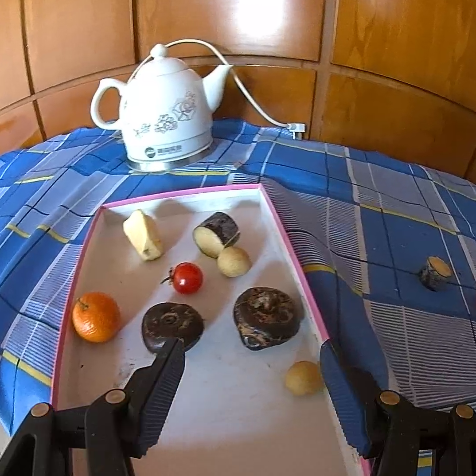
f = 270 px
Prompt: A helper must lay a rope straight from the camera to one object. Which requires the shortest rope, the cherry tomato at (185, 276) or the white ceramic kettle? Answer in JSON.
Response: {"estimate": "the cherry tomato"}

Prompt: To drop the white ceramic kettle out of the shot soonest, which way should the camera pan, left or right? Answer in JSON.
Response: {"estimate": "right"}

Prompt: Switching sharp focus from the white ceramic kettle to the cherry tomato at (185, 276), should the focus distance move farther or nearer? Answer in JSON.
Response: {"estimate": "nearer"}

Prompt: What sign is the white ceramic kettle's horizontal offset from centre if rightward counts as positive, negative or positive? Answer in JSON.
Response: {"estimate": "negative"}

